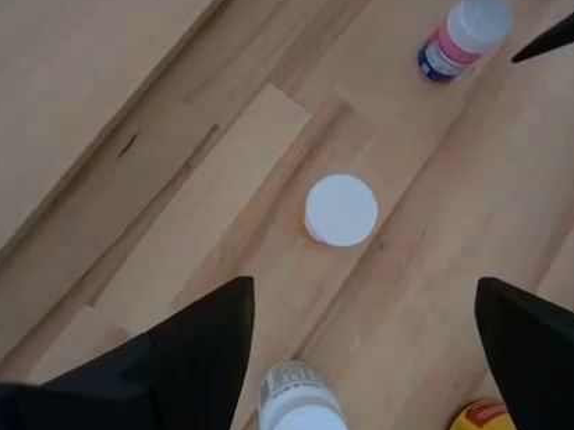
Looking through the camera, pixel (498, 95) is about 37 centimetres away.
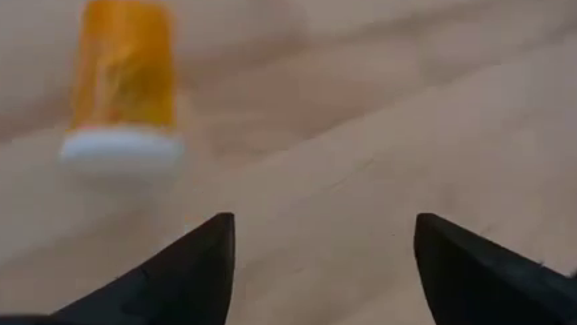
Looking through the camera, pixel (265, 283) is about 21 centimetres away.
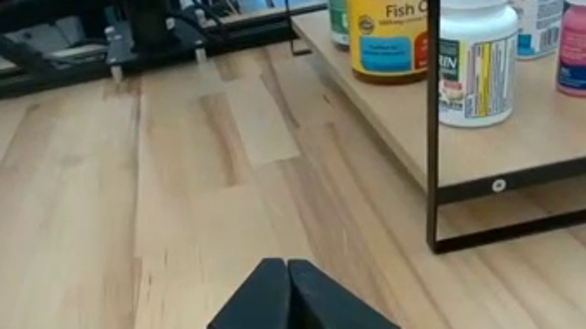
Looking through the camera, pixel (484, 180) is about 32 centimetres away.
